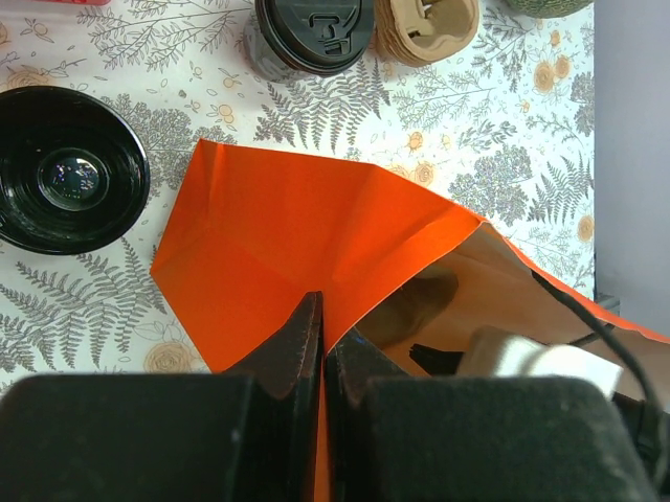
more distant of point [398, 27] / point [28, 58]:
point [398, 27]
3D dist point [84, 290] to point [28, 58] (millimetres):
174
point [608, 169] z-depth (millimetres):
634
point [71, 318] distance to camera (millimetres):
324
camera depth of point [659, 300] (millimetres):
631
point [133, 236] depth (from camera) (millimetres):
337
